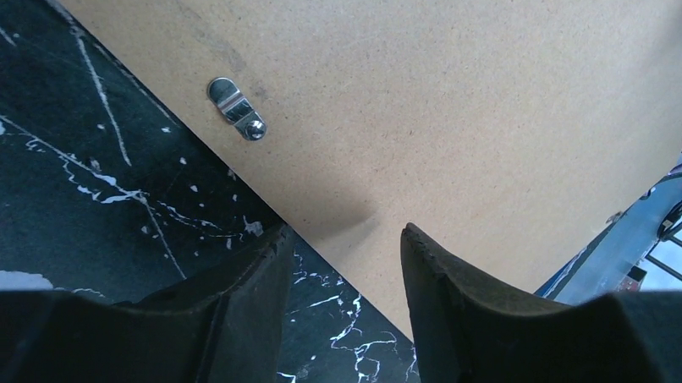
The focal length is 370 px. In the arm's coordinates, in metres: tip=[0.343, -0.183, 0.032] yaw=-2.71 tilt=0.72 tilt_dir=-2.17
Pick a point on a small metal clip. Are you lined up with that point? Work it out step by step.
Small metal clip: at (225, 95)
Spot straight below the gripper: (332, 215)
Error right in the picture: about -0.036 m
Error up in the picture: about 0.058 m
Picture right, in the arm's axes = (cos(yaw), sin(yaw)) = (cos(-2.71), sin(-2.71)) = (-0.908, -0.418)
Picture up, in the arm's axes = (-sin(yaw), cos(yaw)) = (0.418, -0.908)
Move = error right * picture right + error up * picture up = -0.036 * (-0.908, -0.418) + 0.058 * (0.418, -0.908) = (0.057, -0.038) m
New position = tip + move = (0.343, -0.183) + (0.057, -0.038) = (0.400, -0.221) m
Distance to move = sqrt(0.057^2 + (-0.038)^2) = 0.069 m
Lined up (within 0.02 m)? 0.069 >= 0.02, so no
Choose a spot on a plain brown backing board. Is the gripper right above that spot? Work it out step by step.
Plain brown backing board: at (471, 103)
Spot straight below the gripper: (332, 215)
Error right in the picture: about 0.070 m
Error up in the picture: about 0.038 m
Picture right, in the arm's axes = (cos(yaw), sin(yaw)) = (cos(-2.71), sin(-2.71)) = (-0.908, -0.418)
Picture up, in the arm's axes = (-sin(yaw), cos(yaw)) = (0.418, -0.908)
Move = error right * picture right + error up * picture up = 0.070 * (-0.908, -0.418) + 0.038 * (0.418, -0.908) = (-0.048, -0.064) m
New position = tip + move = (0.343, -0.183) + (-0.048, -0.064) = (0.295, -0.247) m
Distance to move = sqrt((-0.048)^2 + (-0.064)^2) = 0.080 m
Lined up (within 0.02 m)? 0.080 >= 0.02, so no
